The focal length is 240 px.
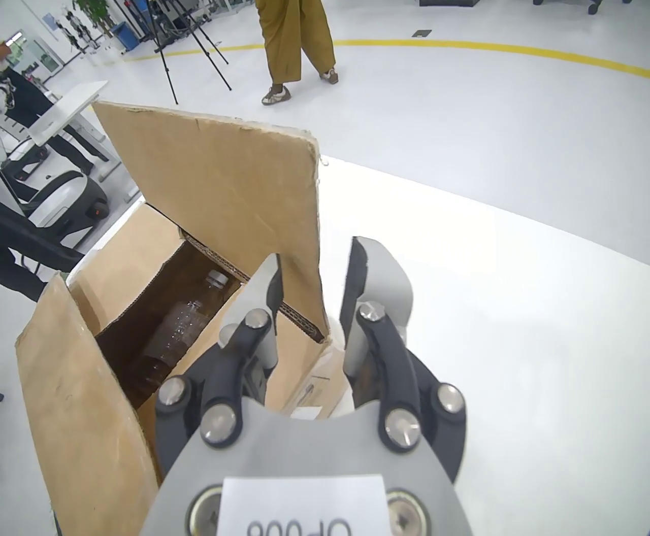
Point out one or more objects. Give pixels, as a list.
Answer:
- clear bottle (177, 325)

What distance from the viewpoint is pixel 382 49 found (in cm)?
176.8

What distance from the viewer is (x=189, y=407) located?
6.5cm

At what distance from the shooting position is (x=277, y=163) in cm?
9.6

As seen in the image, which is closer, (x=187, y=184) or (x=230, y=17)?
(x=187, y=184)

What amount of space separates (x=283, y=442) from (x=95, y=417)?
0.23m

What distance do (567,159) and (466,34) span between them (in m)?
1.29

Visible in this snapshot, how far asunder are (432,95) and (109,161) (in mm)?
2751

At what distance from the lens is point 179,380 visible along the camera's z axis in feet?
0.23

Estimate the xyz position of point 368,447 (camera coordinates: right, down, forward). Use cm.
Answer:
(1.2, 4.3, 5.4)

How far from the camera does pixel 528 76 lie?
1.23 m

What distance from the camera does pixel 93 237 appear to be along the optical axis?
5.866 feet

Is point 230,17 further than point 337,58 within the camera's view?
Yes

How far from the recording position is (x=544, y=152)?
1007 mm

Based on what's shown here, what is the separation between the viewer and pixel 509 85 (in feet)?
4.07

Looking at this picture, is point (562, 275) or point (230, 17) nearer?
point (562, 275)

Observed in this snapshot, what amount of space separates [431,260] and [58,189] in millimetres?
2469

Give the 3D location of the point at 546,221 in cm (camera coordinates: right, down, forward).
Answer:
(89.0, -14.2, 87.8)
